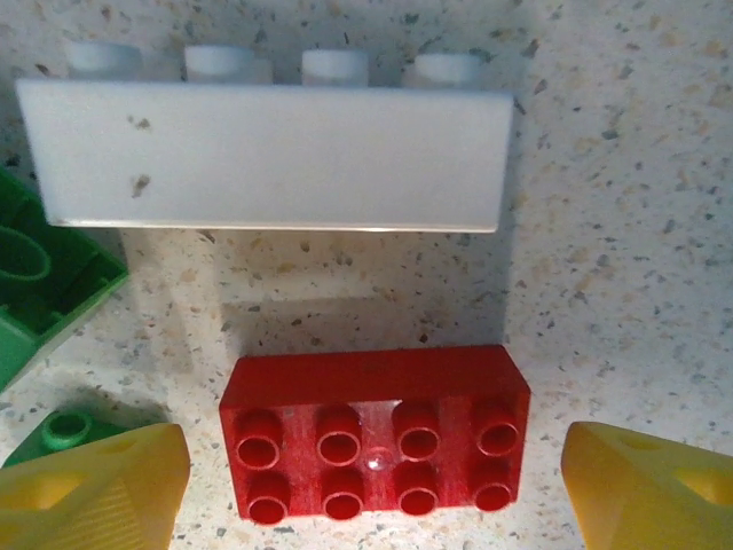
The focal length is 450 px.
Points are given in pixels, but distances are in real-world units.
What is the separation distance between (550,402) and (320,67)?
98 mm

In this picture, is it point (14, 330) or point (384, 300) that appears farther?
point (384, 300)

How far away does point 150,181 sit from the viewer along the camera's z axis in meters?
0.060

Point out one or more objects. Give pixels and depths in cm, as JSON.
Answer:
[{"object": "white brick", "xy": [269, 155], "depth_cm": 6.0}]

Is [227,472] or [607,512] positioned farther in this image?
[227,472]

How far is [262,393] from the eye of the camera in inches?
3.71

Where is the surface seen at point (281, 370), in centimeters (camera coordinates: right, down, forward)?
(-2.0, 2.1, 10.1)

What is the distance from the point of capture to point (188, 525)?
0.412 ft

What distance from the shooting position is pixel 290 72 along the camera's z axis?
0.277 ft

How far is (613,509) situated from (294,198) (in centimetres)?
7.4

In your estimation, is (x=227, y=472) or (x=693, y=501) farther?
(x=227, y=472)

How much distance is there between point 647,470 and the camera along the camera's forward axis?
0.223ft

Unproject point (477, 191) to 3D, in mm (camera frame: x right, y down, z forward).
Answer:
(15, -12, 62)

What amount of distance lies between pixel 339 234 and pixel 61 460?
0.064 metres

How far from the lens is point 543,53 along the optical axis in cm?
8.5

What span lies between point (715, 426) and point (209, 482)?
139 millimetres

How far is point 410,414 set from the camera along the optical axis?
91 mm

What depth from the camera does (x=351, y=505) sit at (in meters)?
0.098
